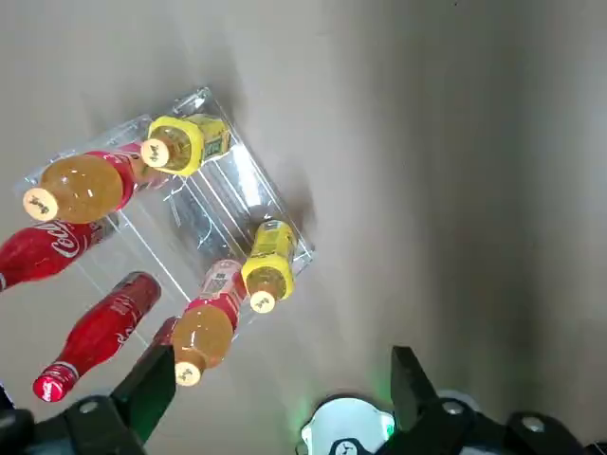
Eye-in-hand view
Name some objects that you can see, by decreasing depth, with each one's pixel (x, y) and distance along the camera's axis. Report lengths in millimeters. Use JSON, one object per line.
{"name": "clear plastic tray", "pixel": [174, 232], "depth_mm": 624}
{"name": "yellow label bottle", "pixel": [266, 274], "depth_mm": 443}
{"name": "yellow label bottle", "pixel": [176, 146], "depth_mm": 378}
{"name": "red Coca-Cola bottle", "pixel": [102, 331], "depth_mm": 373}
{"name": "red Coca-Cola bottle", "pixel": [40, 251], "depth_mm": 340}

